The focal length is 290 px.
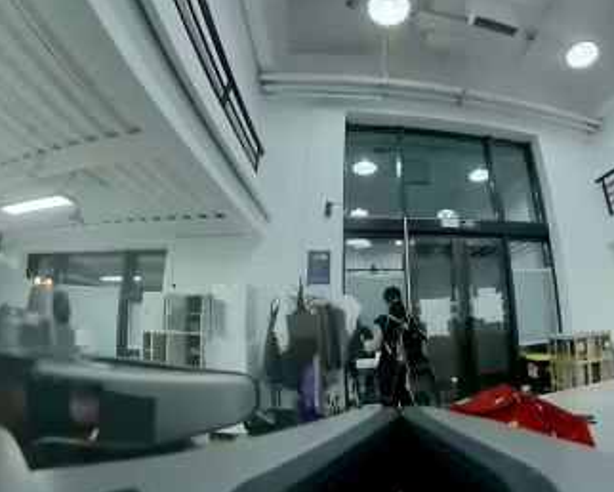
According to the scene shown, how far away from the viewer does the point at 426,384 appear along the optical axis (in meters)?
1.898

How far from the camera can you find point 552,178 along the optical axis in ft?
11.217

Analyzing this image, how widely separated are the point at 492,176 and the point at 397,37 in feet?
8.529

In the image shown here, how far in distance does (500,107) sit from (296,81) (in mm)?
3275

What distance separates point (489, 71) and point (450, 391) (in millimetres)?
4818

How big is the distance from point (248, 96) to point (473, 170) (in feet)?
11.608

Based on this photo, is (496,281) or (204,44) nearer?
(204,44)

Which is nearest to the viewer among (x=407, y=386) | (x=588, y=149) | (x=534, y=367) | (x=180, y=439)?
(x=180, y=439)

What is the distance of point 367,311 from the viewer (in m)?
3.673

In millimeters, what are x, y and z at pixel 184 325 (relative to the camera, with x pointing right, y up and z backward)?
(-1405, -853, -3242)

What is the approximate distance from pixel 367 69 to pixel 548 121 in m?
3.227

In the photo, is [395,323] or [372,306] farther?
[372,306]

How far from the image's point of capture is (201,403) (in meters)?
0.114

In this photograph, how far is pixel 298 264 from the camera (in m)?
3.667

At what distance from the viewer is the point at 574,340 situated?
2000mm

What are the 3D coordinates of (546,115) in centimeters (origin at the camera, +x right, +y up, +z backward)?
(383.3, 236.3, -353.4)

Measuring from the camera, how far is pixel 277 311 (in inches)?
124.84

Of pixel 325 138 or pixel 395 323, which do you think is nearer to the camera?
pixel 395 323

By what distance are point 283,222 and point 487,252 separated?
9.662 feet

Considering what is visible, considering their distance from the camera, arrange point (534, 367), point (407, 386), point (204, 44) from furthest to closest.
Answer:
point (534, 367) > point (204, 44) > point (407, 386)

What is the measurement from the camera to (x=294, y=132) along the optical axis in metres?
4.242

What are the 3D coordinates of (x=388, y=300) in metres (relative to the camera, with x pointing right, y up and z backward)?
(0.694, -0.478, -2.420)

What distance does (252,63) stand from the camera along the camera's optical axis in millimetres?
3877
